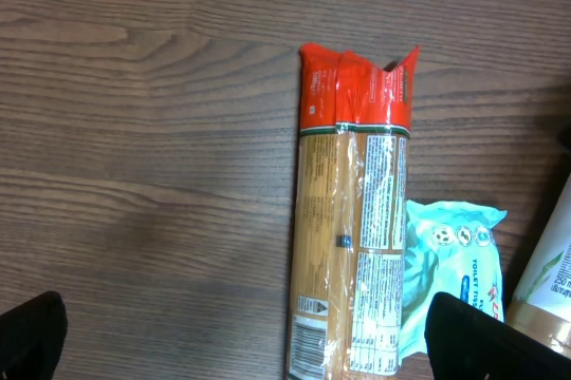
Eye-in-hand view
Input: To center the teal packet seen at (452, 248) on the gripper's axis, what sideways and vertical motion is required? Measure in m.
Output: right by 0.150 metres; down by 0.071 metres
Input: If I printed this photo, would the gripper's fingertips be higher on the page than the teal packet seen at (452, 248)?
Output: no
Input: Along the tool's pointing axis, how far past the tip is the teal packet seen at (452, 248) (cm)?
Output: approx. 12.9 centimetres
